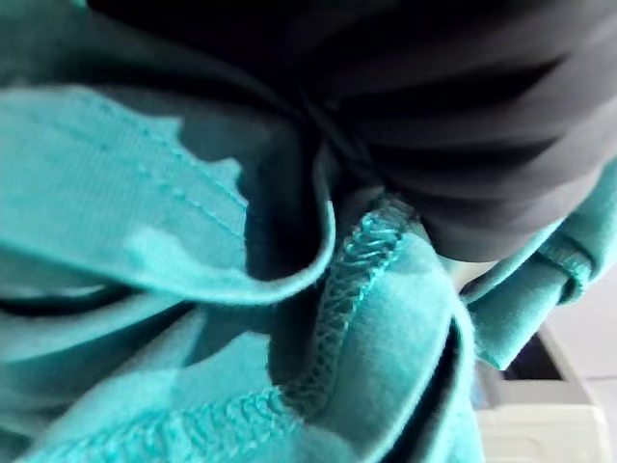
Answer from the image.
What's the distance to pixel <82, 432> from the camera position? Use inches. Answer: It's roughly 2.4 inches from the lens.
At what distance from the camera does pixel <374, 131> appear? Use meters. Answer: Maybe 0.072 meters.
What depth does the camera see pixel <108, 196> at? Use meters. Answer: Close to 0.073 meters.
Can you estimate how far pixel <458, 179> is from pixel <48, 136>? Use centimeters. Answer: 9.9 centimeters
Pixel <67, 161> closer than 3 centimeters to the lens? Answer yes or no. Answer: No.
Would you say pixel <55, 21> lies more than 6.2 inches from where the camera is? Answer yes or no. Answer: No.
